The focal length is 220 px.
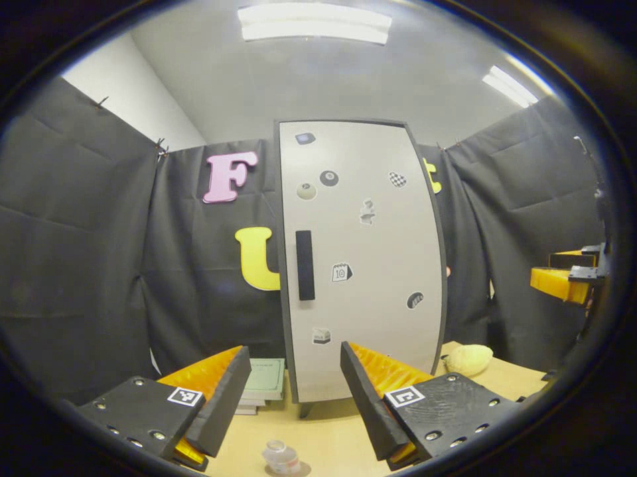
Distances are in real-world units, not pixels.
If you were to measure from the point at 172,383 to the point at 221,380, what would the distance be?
2.9 cm

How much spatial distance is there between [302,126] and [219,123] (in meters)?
2.345

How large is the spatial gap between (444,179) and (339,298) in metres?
1.126

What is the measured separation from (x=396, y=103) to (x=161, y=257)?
8.982 feet

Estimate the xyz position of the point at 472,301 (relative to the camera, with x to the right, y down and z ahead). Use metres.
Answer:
(0.833, 0.372, 0.868)

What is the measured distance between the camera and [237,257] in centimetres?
90.0

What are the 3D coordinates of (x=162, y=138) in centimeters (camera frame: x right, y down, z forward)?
(-105.4, -80.4, 101.4)

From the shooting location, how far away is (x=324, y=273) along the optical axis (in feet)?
1.459

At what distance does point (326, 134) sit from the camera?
0.517m

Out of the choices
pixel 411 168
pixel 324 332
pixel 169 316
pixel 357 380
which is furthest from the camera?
pixel 169 316

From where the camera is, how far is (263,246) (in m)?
0.918

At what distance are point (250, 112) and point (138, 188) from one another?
1.859 meters

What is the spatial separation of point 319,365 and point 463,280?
3.032 feet

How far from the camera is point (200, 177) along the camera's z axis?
99.0 cm

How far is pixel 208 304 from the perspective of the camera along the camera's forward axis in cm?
82.2

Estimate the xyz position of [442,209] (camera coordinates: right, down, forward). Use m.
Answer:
(0.711, -0.189, 1.049)

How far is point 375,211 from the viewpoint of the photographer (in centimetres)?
48.3

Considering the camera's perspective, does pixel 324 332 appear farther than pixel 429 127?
No

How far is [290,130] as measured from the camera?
1.686ft

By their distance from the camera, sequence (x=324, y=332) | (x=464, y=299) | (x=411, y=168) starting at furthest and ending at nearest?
(x=464, y=299) → (x=411, y=168) → (x=324, y=332)

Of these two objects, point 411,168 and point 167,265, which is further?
point 167,265

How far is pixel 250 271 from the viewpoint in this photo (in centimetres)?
87.7

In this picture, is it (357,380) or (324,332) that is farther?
(324,332)
